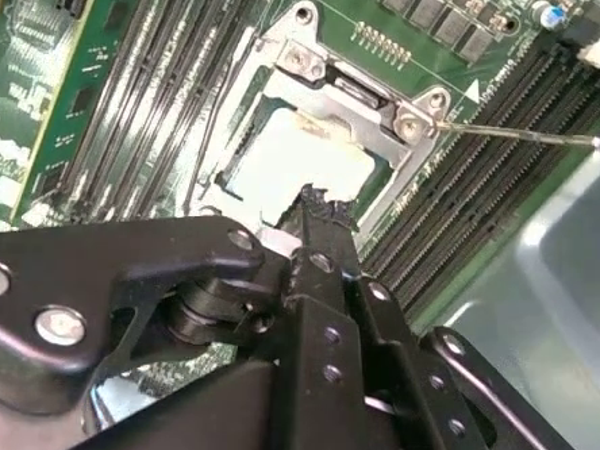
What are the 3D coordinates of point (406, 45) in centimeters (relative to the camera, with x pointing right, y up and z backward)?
(3.6, 6.1, -18.7)

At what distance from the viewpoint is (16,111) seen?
0.638 ft

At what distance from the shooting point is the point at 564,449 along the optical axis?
0.098m

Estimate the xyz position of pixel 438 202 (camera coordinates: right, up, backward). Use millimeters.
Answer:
(55, 9, -215)

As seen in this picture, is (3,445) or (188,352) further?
(188,352)

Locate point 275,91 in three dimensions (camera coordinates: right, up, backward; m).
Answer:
(-0.009, 0.046, -0.187)

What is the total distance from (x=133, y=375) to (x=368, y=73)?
179 mm

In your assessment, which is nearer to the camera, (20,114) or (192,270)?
(192,270)

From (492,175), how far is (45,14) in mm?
170

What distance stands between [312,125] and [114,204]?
0.084m

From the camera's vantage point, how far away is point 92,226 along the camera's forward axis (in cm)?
9.0

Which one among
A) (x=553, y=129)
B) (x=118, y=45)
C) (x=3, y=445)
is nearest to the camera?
(x=3, y=445)

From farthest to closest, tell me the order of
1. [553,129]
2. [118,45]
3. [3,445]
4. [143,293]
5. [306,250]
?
1. [553,129]
2. [118,45]
3. [306,250]
4. [143,293]
5. [3,445]

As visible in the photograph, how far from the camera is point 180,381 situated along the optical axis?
263 millimetres

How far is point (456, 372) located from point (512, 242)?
5.10 inches

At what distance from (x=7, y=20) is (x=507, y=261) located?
0.207 m

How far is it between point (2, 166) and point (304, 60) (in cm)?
12.4

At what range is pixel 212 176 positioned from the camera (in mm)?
204

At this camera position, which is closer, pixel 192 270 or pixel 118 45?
pixel 192 270

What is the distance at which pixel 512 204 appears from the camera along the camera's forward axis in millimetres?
216

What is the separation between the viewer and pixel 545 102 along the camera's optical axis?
196mm

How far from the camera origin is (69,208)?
0.677ft

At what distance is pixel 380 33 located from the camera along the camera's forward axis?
0.185 metres
